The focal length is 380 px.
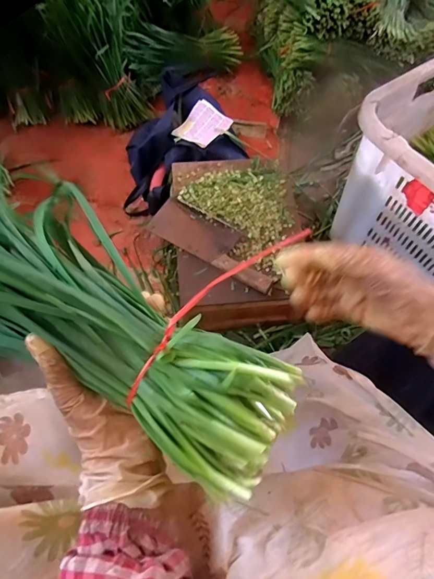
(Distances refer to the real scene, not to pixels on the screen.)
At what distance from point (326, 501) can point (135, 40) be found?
1184 mm

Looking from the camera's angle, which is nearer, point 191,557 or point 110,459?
point 110,459

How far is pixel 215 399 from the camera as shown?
0.27 meters

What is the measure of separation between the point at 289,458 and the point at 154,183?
0.68 meters

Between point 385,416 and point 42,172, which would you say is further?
point 42,172

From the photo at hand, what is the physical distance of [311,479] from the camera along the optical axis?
0.33m

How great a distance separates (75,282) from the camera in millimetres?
290

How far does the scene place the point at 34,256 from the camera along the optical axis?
11.66 inches

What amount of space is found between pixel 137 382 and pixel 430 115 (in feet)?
2.81

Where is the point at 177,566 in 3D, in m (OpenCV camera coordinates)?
(-0.028, 0.195, 0.270)

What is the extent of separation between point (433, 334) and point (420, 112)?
2.108 feet

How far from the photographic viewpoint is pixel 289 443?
0.56 m

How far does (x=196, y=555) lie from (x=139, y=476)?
9.6 cm

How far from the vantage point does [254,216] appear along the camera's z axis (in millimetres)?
811

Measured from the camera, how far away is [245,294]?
2.401 feet

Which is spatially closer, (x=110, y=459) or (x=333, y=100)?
(x=110, y=459)

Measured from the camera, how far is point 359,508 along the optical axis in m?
0.31

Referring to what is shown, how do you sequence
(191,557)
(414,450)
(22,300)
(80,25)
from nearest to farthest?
(22,300)
(191,557)
(414,450)
(80,25)

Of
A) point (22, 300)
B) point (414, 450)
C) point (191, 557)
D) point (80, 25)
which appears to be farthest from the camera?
point (80, 25)

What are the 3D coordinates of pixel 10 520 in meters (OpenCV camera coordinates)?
(-0.161, 0.180, 0.299)

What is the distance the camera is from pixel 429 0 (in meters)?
1.02

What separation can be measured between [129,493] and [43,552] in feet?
0.31

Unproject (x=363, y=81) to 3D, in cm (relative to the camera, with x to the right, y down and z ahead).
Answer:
(38.9, -55.1, 101.7)
